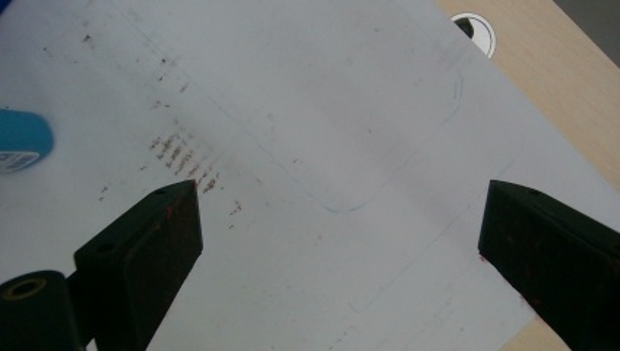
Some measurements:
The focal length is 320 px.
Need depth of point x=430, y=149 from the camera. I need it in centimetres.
It's roughly 28.1 centimetres from the lens.
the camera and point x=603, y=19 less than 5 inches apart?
No.
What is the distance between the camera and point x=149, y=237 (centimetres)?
I'd say 6.6 centimetres.
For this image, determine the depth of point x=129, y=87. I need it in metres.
That's 0.289 metres.
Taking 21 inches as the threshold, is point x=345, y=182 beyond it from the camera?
No.
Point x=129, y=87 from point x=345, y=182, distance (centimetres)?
21.5 centimetres
